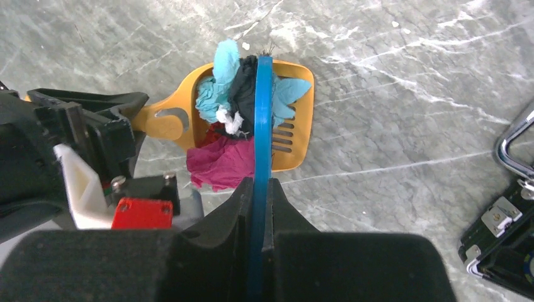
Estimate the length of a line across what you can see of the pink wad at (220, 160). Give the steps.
True size ≈ 4.2 cm
Edge pixels: (220, 138), (220, 189)
Apparent size = 189 − 138 = 51 px
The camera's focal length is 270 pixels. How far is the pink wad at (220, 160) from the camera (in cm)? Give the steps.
Distance from the camera = focal length × true size / apparent size = 270 × 4.2 / 51 = 22.2 cm
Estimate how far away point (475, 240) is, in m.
0.246
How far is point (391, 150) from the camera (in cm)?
25.2
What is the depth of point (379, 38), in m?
0.216
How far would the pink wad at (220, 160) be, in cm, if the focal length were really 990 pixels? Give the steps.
Distance from the camera = focal length × true size / apparent size = 990 × 4.2 / 51 = 81.5 cm
